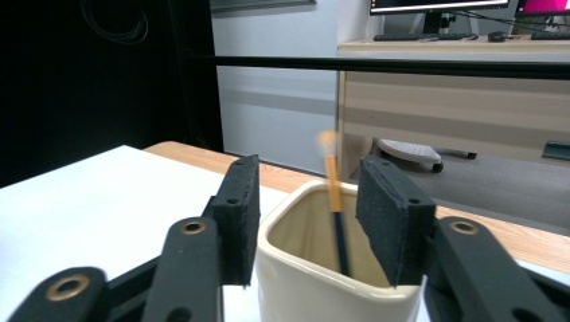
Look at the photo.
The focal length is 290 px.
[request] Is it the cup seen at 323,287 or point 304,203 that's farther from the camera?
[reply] point 304,203
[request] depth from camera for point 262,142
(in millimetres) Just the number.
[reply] 1738
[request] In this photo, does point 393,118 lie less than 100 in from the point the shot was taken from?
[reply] yep
